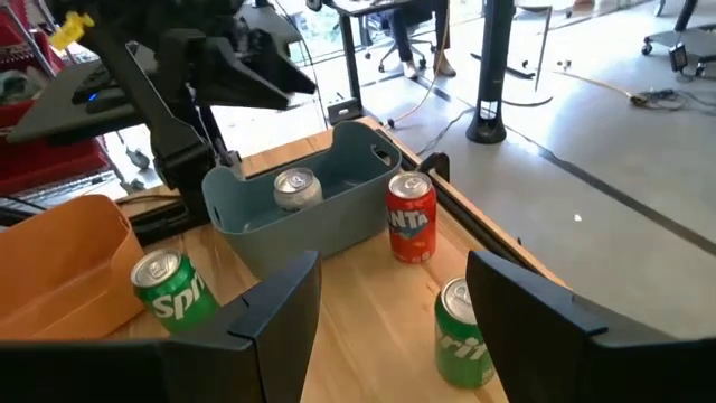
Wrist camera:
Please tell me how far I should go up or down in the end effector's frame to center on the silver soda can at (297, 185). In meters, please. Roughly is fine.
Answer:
down 0.10
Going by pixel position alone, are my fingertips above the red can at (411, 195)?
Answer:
no
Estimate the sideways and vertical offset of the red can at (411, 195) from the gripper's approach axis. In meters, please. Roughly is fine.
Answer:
right 0.04; down 0.09
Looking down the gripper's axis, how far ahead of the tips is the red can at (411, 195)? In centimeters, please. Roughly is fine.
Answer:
32
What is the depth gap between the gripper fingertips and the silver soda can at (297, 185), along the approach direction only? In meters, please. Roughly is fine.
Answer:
0.38
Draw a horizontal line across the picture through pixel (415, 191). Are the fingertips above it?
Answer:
no
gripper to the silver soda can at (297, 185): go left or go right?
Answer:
left
